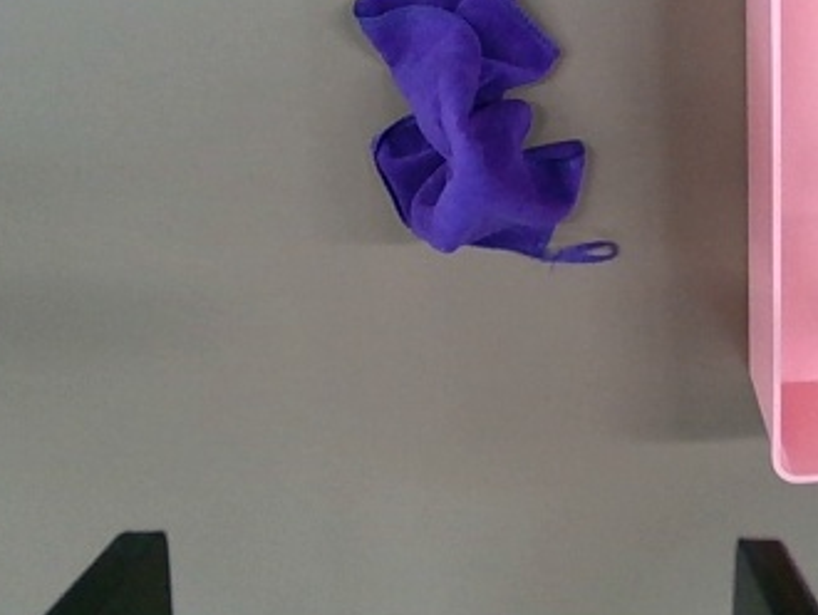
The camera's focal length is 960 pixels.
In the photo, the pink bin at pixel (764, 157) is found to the right of the gripper.
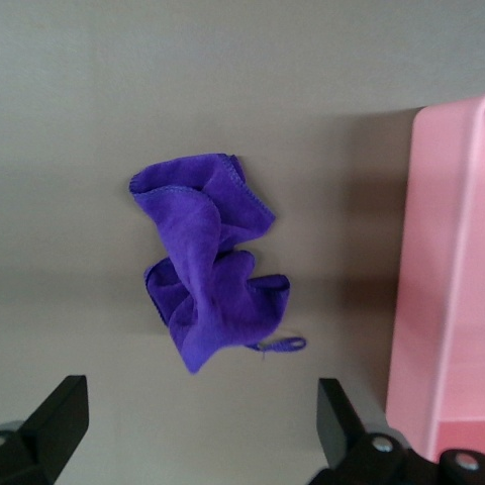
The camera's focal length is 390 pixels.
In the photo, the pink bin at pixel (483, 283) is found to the right of the gripper.
